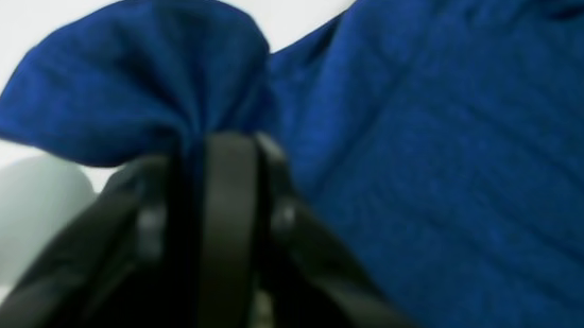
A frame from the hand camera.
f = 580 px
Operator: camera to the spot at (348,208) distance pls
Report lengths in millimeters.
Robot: 206
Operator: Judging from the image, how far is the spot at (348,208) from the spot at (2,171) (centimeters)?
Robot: 11.7
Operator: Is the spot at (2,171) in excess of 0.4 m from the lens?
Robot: no
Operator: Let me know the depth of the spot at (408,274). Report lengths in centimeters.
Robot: 20.7
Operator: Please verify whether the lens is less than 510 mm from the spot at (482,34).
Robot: yes
